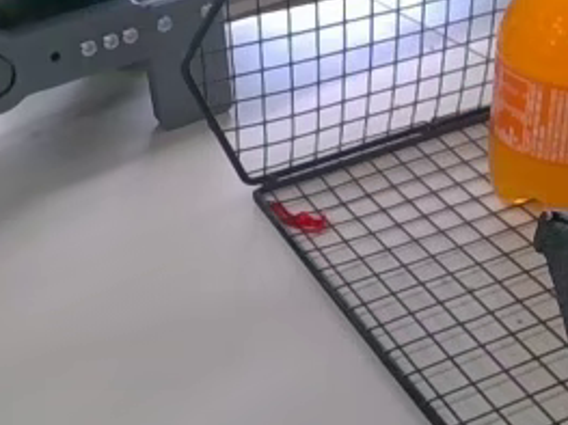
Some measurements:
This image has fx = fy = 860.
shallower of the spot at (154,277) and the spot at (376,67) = The spot at (154,277).
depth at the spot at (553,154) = 13.0 inches.
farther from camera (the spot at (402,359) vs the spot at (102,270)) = The spot at (102,270).
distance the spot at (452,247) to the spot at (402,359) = 2.5 inches.
